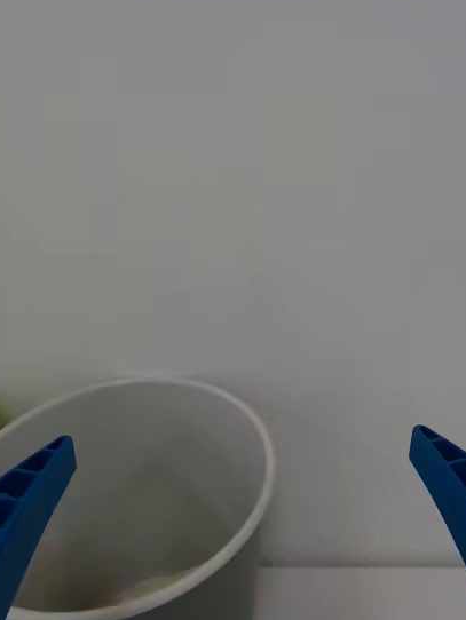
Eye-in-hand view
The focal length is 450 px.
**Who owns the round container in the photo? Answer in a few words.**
Can't tell from the photo.

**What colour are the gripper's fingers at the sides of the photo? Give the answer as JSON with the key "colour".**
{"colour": "blue"}

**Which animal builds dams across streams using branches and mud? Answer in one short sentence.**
Beavers build dams from branches and mud.

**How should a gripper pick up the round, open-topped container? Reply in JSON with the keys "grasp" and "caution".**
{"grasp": "pinch the rim with one finger inside and one outside", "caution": "keep it upright so nothing inside spills"}

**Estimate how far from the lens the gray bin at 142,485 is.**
406 millimetres

